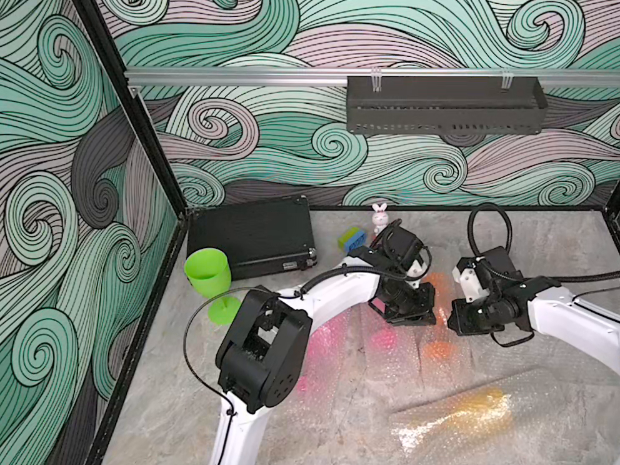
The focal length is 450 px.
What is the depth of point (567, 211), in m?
1.255
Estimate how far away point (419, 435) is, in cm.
77.8
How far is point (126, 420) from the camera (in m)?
0.872
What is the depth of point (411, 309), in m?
0.845
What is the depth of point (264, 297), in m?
0.560
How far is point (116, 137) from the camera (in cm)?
98.0
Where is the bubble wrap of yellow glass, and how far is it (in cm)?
(525, 419), 80.3 cm
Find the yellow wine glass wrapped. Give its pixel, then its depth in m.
(489, 410), 0.795 m
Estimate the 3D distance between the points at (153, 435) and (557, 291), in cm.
76.5
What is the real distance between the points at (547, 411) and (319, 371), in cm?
42.0
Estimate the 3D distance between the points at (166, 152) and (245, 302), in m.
0.746
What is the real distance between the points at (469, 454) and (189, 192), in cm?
95.2
